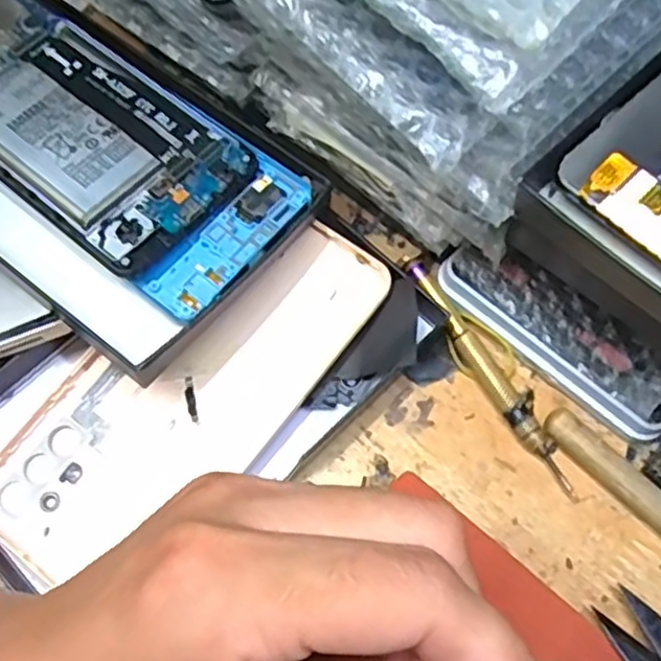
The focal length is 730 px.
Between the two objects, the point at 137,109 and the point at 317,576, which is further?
the point at 137,109

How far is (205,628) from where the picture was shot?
13.0 centimetres

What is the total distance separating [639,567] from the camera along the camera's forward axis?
9.97 inches

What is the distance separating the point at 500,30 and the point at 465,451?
5.79 inches

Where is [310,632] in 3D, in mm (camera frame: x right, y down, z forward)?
(-4, 56, 133)

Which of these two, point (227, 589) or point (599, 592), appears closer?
point (227, 589)

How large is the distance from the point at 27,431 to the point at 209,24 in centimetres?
15.6

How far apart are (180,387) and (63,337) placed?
0.05 meters

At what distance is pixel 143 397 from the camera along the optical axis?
26.5 centimetres

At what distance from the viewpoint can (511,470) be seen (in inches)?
10.48

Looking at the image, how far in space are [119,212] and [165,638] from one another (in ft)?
0.56

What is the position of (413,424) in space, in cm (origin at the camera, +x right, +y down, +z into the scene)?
(3.1, 3.5, 27.3)

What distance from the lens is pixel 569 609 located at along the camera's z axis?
0.806ft

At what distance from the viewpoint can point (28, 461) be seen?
0.848 ft

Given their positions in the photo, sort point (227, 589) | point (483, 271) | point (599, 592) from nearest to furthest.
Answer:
point (227, 589) < point (599, 592) < point (483, 271)

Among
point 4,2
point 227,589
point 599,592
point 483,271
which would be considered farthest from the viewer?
point 4,2

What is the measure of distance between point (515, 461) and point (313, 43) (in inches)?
6.16

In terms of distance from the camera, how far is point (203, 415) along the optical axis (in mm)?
264

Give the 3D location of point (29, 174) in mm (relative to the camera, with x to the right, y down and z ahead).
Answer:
(-109, -56, 265)

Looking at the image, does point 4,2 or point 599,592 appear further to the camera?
point 4,2

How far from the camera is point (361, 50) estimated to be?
209 millimetres

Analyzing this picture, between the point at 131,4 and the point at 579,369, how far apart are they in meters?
0.22

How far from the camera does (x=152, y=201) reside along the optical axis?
10.46 inches
